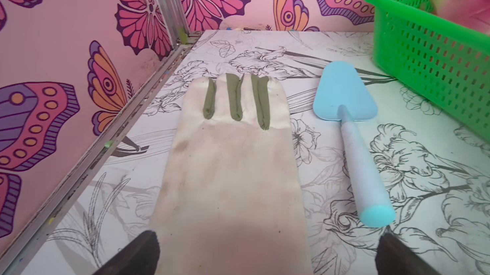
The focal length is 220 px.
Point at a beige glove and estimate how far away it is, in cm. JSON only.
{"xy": [235, 182], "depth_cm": 20.9}
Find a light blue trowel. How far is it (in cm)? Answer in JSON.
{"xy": [355, 137], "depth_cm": 22.3}
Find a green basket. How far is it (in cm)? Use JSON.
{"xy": [476, 78], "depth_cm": 20.7}
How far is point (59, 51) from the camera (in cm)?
27.6
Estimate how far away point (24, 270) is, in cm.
18.0
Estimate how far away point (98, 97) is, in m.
0.331
